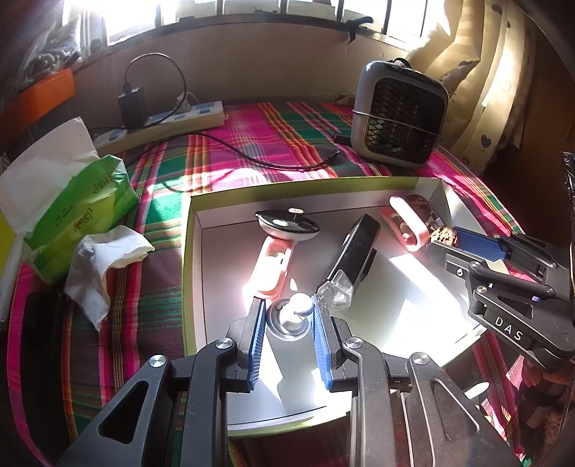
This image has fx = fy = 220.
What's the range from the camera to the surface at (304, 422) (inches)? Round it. 3 inches
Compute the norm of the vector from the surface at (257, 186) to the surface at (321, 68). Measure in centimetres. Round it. 47 centimetres
